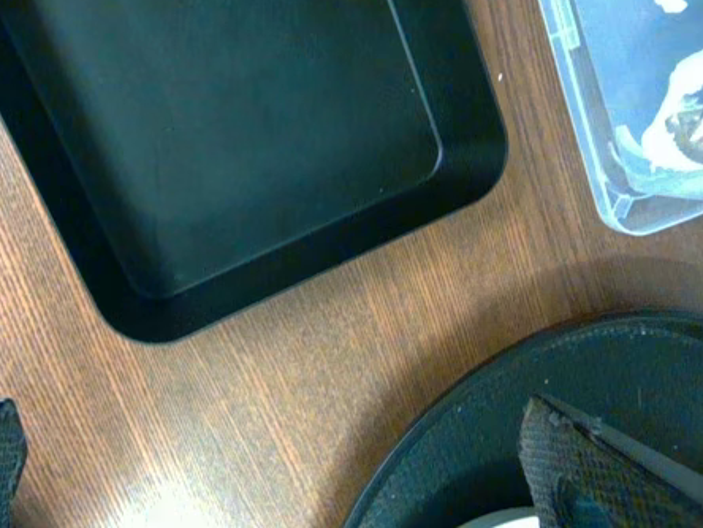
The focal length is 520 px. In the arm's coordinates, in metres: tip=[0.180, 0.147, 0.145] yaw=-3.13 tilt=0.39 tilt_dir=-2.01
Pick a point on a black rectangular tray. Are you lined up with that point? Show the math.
Black rectangular tray: pixel (246, 102)
Where the gripper would land: (219, 282)
Error right in the picture: about 0.012 m
Error up in the picture: about 0.084 m
Picture right, in the arm's axes = (cos(yaw), sin(yaw)) = (cos(-3.13), sin(-3.13)) = (-1.000, -0.012)
Picture up, in the arm's axes = (-sin(yaw), cos(yaw)) = (0.012, -1.000)
Move = error right * picture right + error up * picture up = 0.012 * (-1.000, -0.012) + 0.084 * (0.012, -1.000) = (-0.011, -0.084) m
New position = tip + move = (0.180, 0.147) + (-0.011, -0.084) = (0.169, 0.063) m
Length of the move = sqrt((-0.011)^2 + (-0.084)^2) = 0.085 m
Lined up (within 0.02 m)? 0.085 >= 0.02, so no
